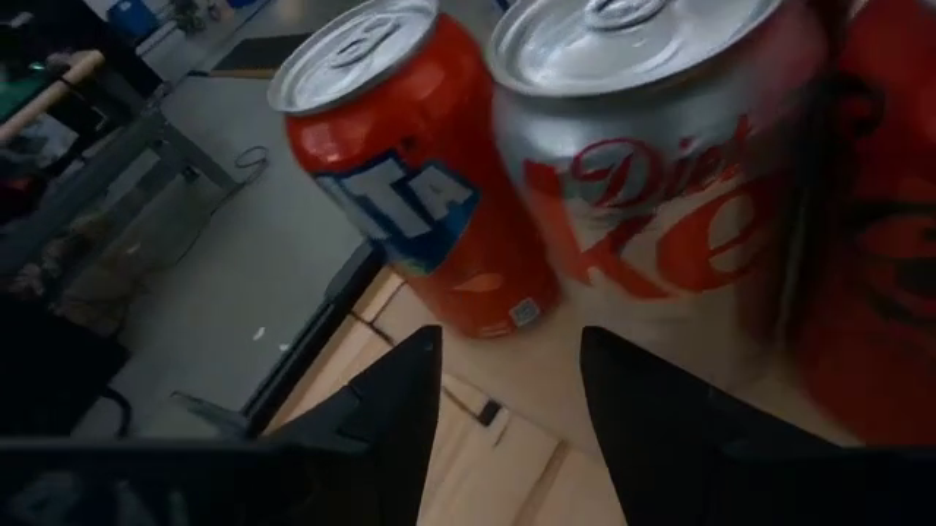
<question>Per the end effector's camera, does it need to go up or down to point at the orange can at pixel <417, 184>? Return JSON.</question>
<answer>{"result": "up"}</answer>
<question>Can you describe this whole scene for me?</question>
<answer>Two dark gripper fingers point towards a row of drink cans: an orange-red one with a blue label, a silver Diet Coke, and a red one partly cut off at the right. The view is tilted and dim. A grey floor and some dark clutter can be seen in the background on the left.</answer>
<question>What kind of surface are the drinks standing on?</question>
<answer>A light, wood-coloured surface</answer>
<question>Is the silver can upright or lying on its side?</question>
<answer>The silver can is standing upright.</answer>
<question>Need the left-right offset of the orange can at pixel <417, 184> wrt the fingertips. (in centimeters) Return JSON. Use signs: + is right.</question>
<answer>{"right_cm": -2.5}</answer>
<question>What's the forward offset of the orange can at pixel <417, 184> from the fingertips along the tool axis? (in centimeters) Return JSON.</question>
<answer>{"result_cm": 3.0}</answer>
